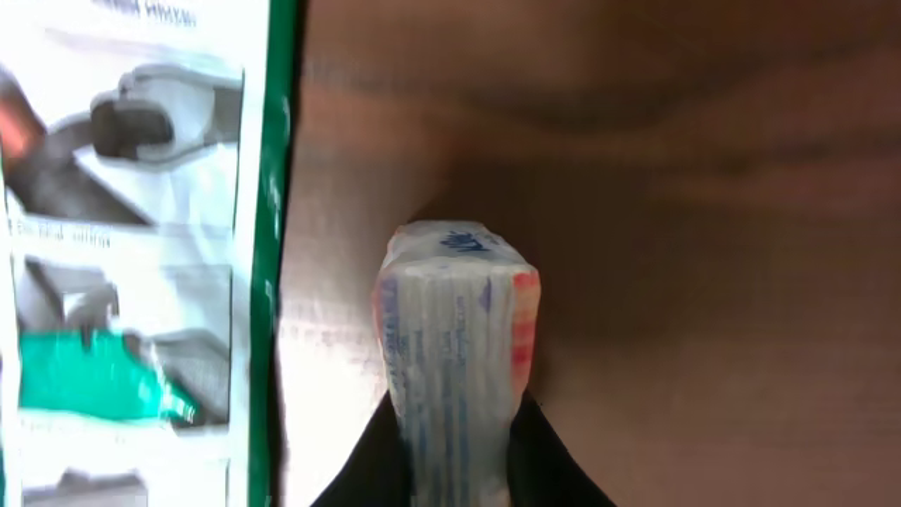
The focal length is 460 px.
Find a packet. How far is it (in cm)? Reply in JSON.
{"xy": [454, 338], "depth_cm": 7.2}
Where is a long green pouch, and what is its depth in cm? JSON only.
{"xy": [127, 211], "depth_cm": 9.7}
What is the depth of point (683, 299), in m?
0.12
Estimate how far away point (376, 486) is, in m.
0.06
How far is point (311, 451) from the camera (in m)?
0.12
